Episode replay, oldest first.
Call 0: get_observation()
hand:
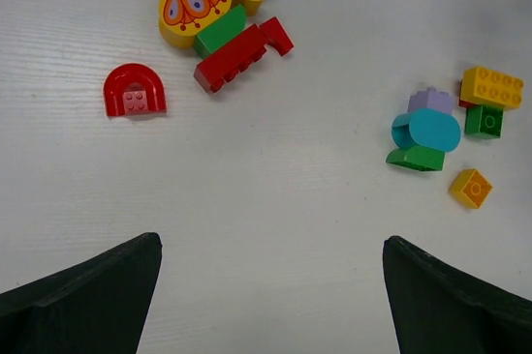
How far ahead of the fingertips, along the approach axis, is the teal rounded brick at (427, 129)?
20.8 cm
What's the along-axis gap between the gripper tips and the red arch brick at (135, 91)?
17.6 cm
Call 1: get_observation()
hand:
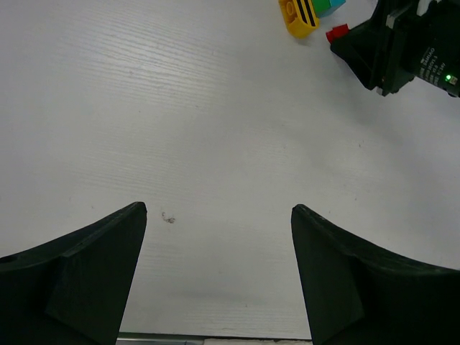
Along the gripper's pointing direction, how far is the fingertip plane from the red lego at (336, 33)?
24.1 cm
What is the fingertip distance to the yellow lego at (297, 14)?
24.5 cm
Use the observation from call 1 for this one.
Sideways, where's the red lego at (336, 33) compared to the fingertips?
12.7 cm right
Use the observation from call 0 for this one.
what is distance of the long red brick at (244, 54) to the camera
31.3 cm
